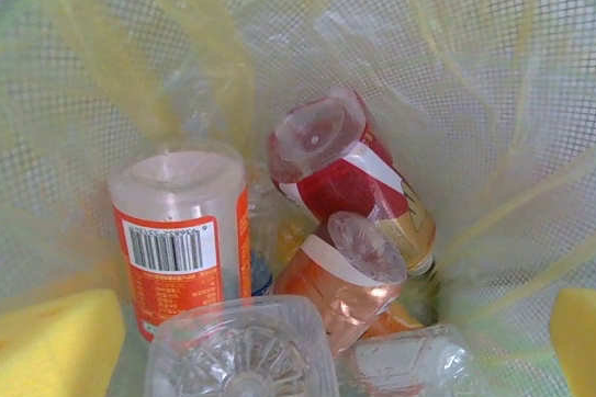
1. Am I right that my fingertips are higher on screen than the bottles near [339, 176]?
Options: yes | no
no
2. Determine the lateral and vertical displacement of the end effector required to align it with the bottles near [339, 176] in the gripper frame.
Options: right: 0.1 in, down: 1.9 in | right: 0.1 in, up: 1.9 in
right: 0.1 in, down: 1.9 in
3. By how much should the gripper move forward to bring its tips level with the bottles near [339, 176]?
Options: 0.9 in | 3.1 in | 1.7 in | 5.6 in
5.6 in
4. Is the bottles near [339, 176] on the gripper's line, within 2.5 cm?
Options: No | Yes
No
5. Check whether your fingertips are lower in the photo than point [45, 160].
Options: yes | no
yes
